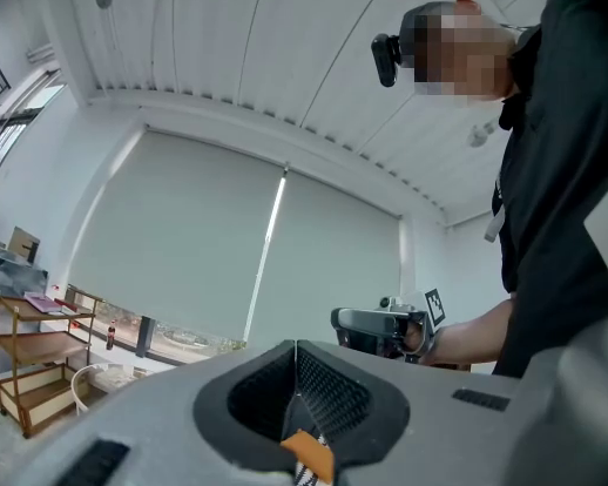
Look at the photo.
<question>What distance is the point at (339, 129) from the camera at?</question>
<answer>169 cm</answer>
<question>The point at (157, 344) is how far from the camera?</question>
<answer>106 cm</answer>
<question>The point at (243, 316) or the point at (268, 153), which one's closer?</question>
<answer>the point at (243, 316)</answer>
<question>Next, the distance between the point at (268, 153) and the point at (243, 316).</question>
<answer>163 cm</answer>
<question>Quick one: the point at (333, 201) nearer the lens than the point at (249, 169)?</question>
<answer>no</answer>
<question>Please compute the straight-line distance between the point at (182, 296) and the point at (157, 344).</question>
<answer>52 cm</answer>
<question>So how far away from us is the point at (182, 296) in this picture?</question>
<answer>115 cm</answer>
